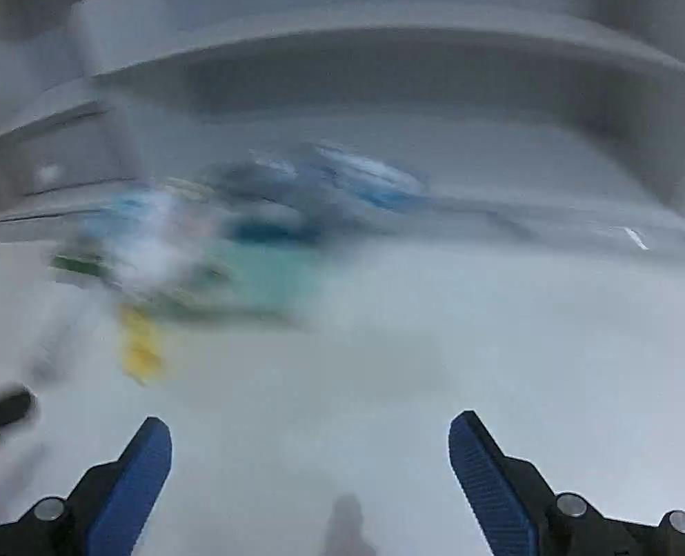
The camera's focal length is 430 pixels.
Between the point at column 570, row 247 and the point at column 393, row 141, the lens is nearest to the point at column 570, row 247.
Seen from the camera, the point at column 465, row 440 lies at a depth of 4 inches.
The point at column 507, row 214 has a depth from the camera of 11 inches.
